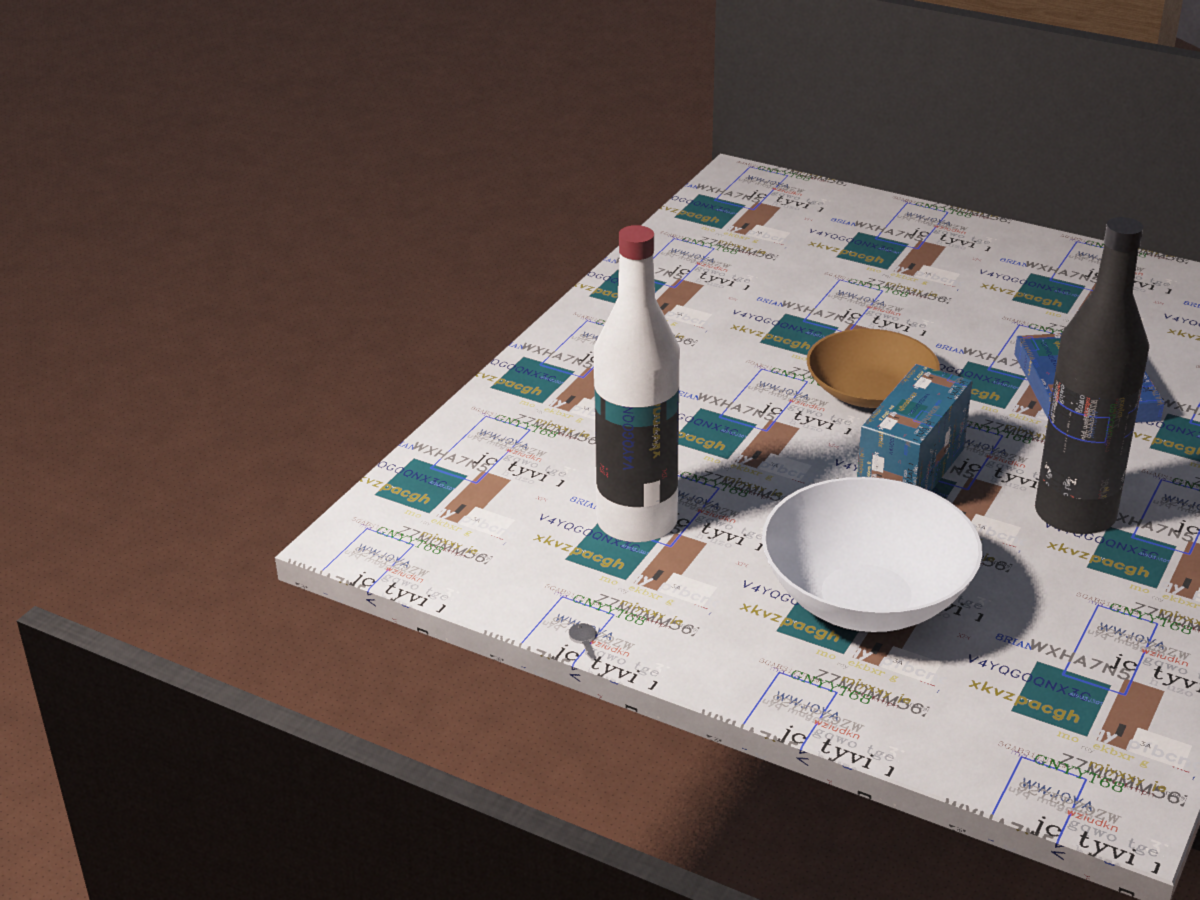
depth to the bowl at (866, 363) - 6.3 ft
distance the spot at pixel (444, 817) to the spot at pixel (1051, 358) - 3.0 ft
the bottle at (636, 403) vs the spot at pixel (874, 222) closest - The bottle at (636, 403)
